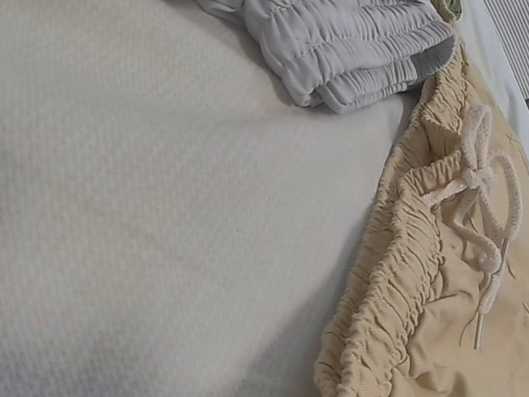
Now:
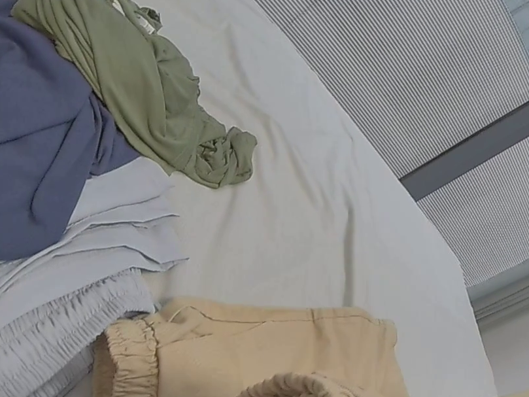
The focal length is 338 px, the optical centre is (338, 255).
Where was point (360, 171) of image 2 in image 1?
[491, 77]
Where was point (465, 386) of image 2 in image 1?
out of view
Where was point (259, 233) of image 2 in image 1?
hidden
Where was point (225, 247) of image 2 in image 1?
hidden
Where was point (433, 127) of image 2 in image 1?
out of view
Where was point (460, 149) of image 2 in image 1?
out of view
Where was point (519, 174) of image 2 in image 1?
out of view
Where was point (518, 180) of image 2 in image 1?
out of view
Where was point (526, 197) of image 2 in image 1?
out of view
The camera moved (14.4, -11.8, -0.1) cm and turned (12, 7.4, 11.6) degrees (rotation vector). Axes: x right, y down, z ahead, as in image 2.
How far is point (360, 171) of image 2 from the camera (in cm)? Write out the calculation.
In image 1: (491, 77)
Lens distortion: too large to triangulate
Depth ≈ 88.9 cm
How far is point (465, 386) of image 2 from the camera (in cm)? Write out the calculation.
In image 1: out of view, so can't triangulate
Depth ≈ 79.2 cm
